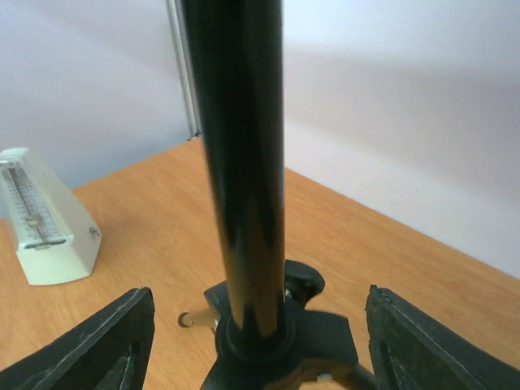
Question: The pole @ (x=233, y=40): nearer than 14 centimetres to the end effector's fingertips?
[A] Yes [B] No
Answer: A

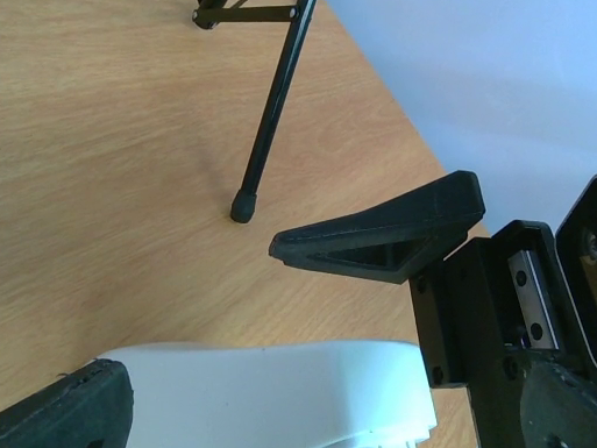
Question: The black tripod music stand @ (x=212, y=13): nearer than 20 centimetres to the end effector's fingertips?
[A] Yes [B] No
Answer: B

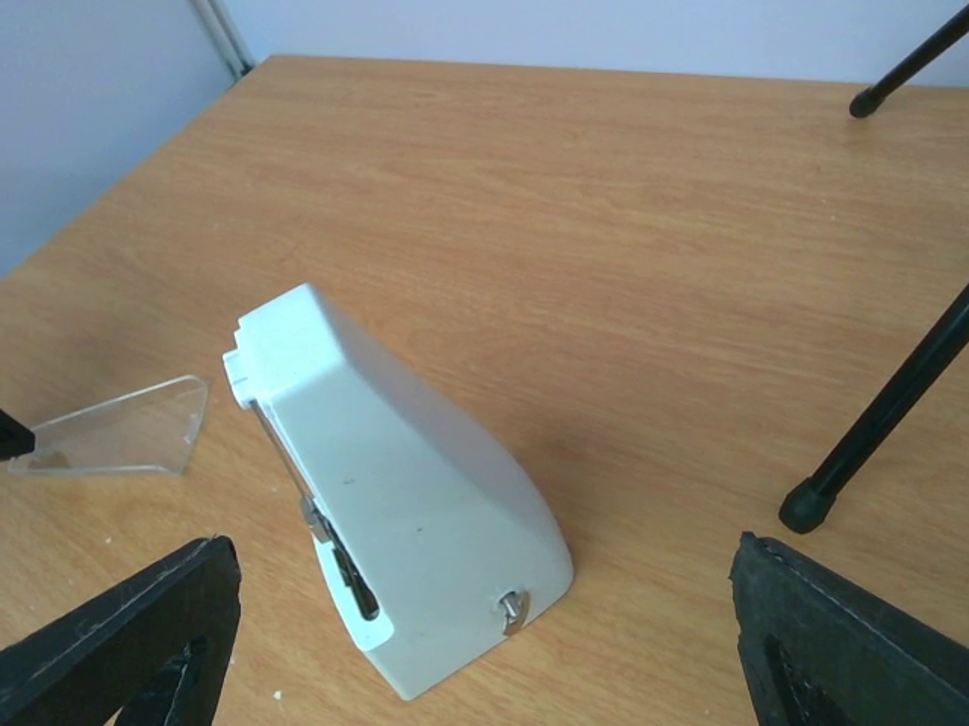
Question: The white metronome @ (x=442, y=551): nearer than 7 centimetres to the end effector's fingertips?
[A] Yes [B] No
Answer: B

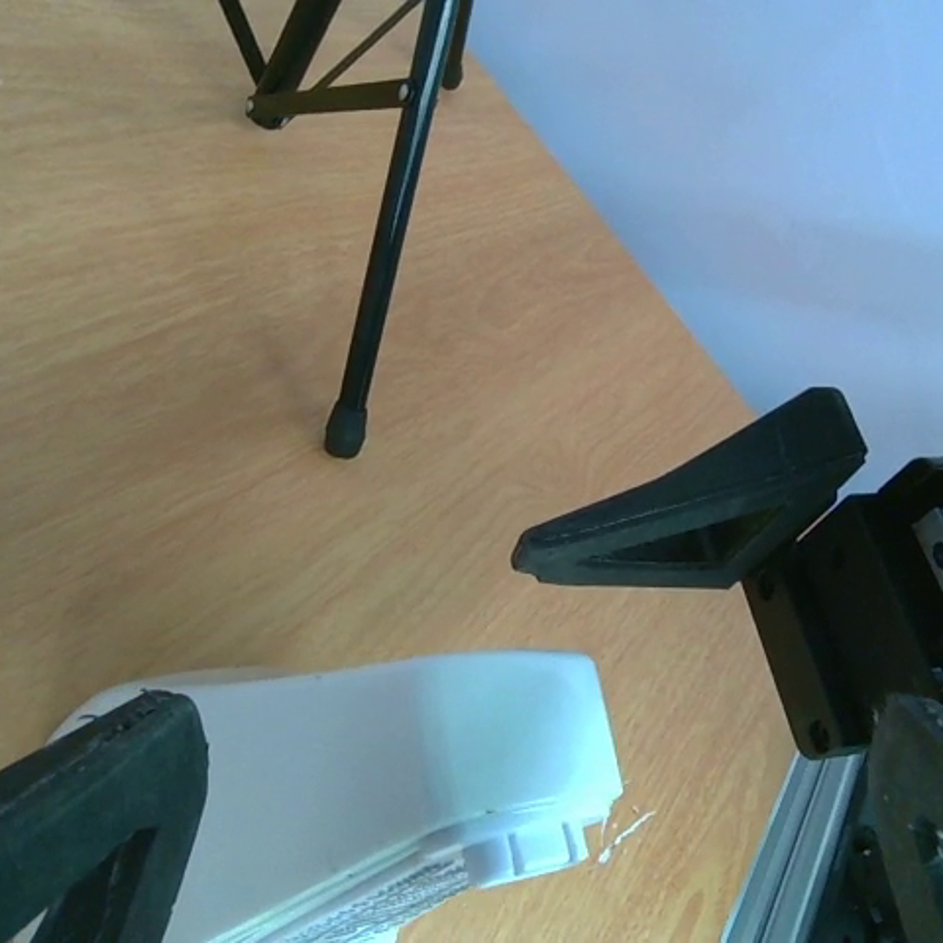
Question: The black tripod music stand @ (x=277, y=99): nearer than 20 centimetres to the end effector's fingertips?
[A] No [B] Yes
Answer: A

